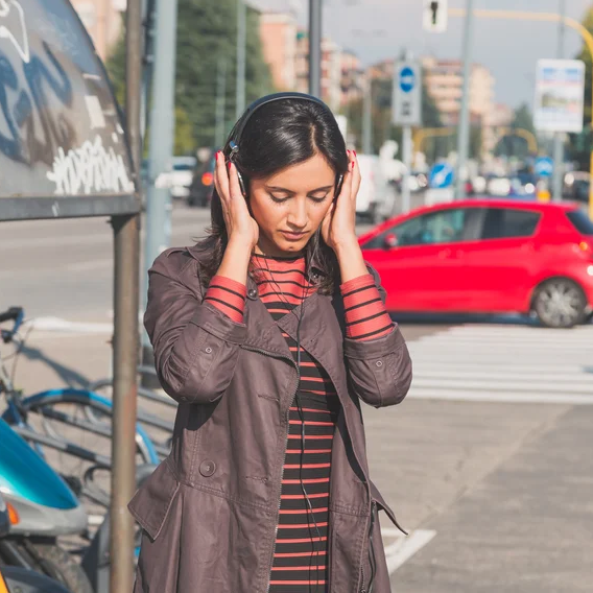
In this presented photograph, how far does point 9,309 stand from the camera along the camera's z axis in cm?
579

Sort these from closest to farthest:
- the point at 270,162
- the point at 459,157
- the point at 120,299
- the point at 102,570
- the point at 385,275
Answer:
the point at 270,162 → the point at 120,299 → the point at 102,570 → the point at 385,275 → the point at 459,157

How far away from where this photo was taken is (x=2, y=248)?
1099 inches

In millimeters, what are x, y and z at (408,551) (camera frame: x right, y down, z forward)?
(496, 1128, 6347)

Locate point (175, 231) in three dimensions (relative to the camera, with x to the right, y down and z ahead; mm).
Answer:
(-3026, -1637, 36079)

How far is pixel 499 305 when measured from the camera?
16.4m

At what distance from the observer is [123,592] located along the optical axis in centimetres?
375

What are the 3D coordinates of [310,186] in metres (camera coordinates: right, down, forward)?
(0.03, -0.21, 2.73)

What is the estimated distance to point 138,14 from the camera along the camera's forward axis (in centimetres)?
406

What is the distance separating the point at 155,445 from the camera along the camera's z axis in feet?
20.1

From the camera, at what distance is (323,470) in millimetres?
2772

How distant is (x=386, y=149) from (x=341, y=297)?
165 feet

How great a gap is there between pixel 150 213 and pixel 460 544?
5.34 metres

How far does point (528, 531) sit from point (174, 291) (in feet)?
13.9

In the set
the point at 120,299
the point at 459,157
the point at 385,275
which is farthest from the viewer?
the point at 459,157

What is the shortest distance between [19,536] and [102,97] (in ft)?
4.83

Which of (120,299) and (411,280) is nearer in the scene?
(120,299)

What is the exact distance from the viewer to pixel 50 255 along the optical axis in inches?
1058

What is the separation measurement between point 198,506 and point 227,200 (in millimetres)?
593

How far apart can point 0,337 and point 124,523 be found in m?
1.66

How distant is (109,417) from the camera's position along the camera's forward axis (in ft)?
18.5

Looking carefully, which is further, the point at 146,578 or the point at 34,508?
the point at 34,508

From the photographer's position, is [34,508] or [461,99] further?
[461,99]
